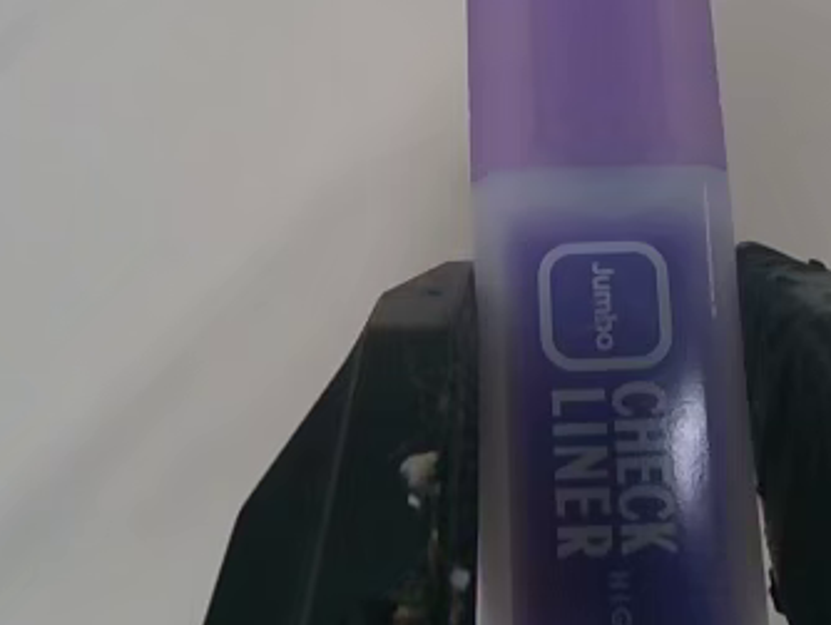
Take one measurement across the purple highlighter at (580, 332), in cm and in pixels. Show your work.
Physical span ≈ 2.3 cm
Endpoints: (484, 334), (738, 331)
Span in the image = √((738 − 484)² + (334 − 331)²) = 254 px
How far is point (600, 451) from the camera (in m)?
0.08
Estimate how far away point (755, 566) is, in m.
0.08
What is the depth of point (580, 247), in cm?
8.9
